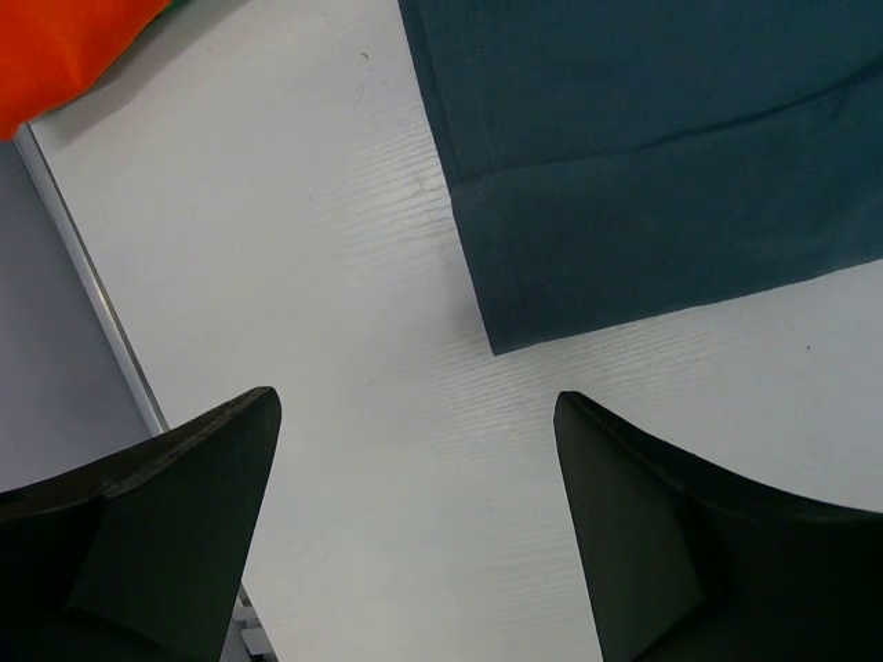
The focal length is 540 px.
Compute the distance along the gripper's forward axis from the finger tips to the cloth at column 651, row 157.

13.2 centimetres in the pointing direction.

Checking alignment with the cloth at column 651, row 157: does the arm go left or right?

That's right.

